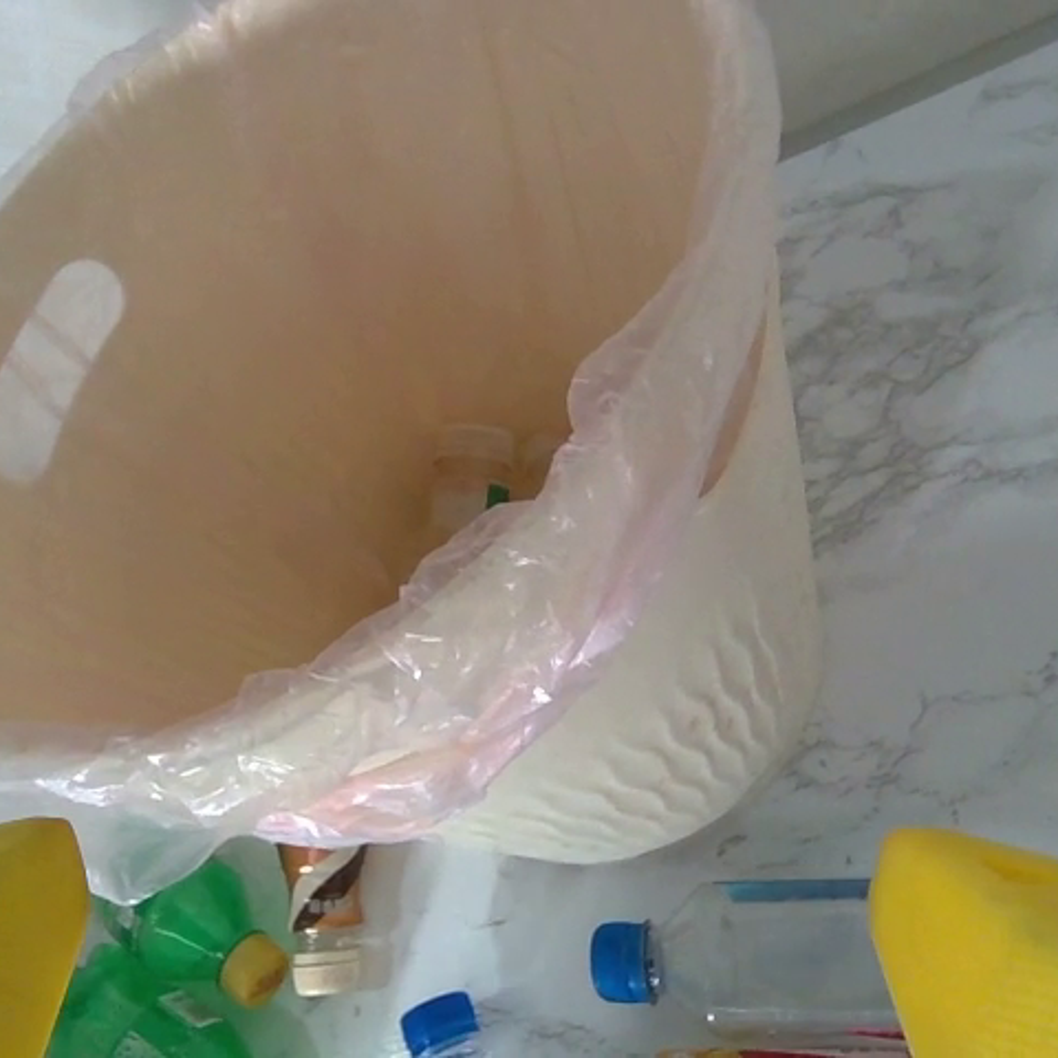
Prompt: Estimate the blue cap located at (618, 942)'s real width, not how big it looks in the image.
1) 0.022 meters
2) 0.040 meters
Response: 1

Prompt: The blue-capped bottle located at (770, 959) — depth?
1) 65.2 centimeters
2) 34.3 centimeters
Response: 2

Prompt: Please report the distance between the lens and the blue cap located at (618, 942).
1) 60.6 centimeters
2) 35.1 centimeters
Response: 2

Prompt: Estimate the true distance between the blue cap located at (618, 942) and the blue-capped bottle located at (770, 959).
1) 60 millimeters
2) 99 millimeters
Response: 1

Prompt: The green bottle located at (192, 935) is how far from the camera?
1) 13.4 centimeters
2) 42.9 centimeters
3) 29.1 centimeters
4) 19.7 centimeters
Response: 2

